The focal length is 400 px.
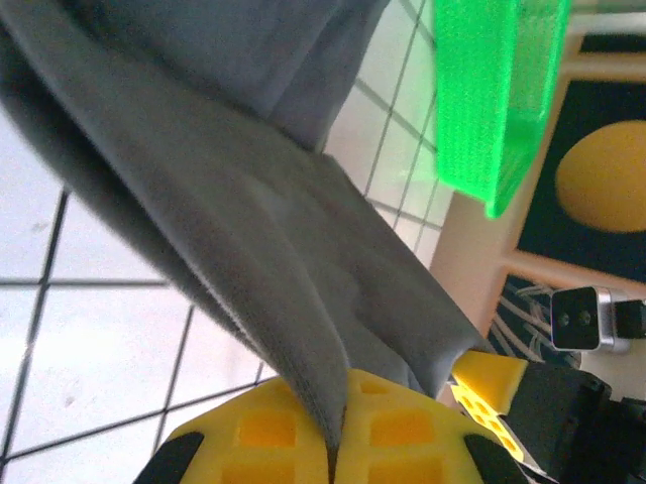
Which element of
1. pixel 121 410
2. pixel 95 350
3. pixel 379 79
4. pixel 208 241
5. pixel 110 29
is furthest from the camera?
pixel 379 79

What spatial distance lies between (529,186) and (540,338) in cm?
26.5

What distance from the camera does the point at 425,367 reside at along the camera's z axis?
0.22 metres

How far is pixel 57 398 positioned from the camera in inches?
8.92

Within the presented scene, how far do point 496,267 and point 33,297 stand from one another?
27.32 inches

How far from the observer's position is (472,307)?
28.91 inches

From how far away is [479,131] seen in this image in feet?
1.56

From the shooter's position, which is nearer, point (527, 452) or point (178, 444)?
point (178, 444)

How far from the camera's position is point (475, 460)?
0.187 feet

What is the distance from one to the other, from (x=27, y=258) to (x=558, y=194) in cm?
74.0

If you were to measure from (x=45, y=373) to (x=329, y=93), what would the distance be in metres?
0.27

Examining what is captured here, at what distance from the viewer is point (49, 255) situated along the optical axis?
0.664 ft

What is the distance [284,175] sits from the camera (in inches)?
10.86

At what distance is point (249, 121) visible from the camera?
0.27 meters

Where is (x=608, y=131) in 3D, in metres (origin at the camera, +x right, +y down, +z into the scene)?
(0.472, -0.186, 0.650)

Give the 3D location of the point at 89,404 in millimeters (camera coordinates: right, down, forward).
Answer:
(-143, 99, 244)

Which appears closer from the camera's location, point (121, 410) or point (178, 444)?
point (178, 444)

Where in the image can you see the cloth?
(293, 292)
